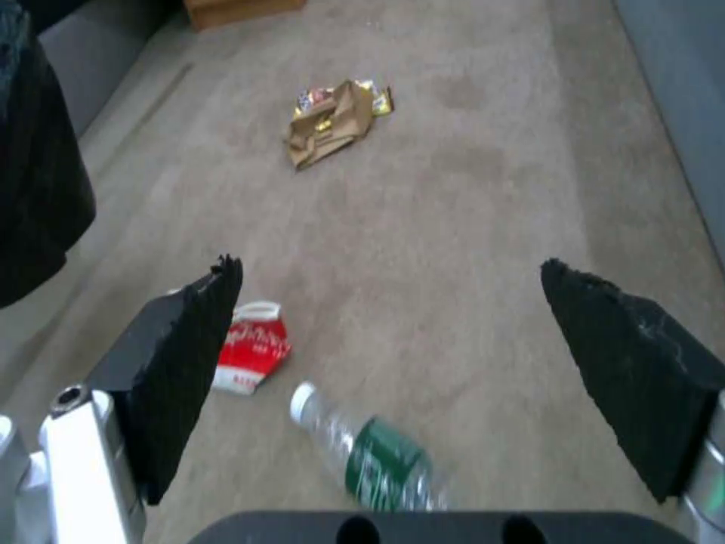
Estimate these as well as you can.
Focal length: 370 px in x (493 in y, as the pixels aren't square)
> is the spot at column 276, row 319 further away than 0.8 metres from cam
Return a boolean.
False
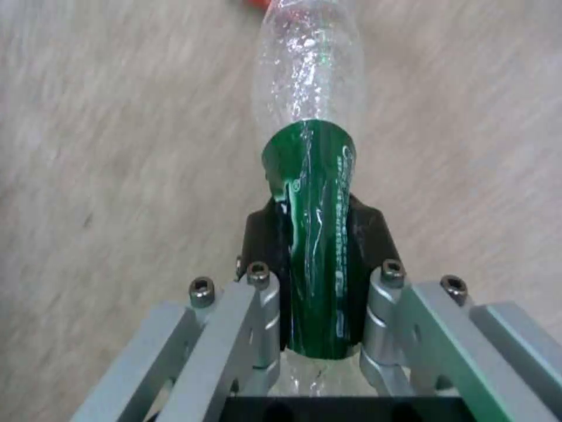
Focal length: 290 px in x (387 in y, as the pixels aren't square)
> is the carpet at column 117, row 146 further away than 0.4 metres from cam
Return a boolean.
False
